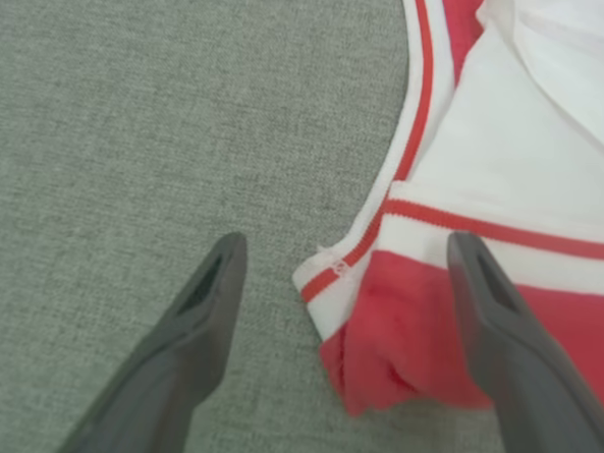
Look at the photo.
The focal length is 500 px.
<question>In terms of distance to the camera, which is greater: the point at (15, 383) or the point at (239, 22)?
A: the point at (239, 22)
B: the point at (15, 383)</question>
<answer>A</answer>
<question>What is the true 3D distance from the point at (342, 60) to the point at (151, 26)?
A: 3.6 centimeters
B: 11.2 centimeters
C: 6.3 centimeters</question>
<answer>C</answer>
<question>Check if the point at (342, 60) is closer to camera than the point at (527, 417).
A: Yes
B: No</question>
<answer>B</answer>
